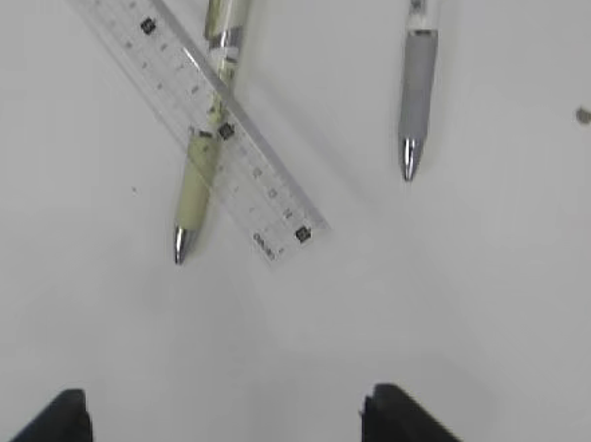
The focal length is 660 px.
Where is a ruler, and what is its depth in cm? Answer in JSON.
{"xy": [118, 4], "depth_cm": 26.2}
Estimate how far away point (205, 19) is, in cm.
26.2
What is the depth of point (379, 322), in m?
0.28
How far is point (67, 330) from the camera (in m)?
0.29
